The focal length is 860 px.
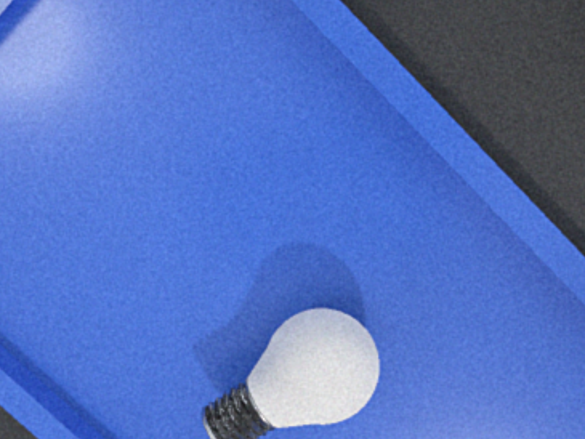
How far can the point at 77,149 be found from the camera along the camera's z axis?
205 millimetres

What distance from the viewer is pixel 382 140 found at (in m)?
0.202

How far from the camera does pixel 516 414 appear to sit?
0.215 metres

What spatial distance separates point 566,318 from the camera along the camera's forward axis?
8.23 inches

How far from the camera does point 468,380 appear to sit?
0.700ft

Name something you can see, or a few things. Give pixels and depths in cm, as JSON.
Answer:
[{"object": "tray", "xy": [228, 201], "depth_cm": 20.6}, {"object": "bulb", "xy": [298, 380], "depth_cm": 18.8}]

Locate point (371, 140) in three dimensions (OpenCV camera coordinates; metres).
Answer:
(0.018, -0.019, 0.202)

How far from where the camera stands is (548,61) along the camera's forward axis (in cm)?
20.0

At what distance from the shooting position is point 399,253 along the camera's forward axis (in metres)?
0.207

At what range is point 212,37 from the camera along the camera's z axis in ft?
0.651

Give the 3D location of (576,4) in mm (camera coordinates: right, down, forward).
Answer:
(64, -49, 197)
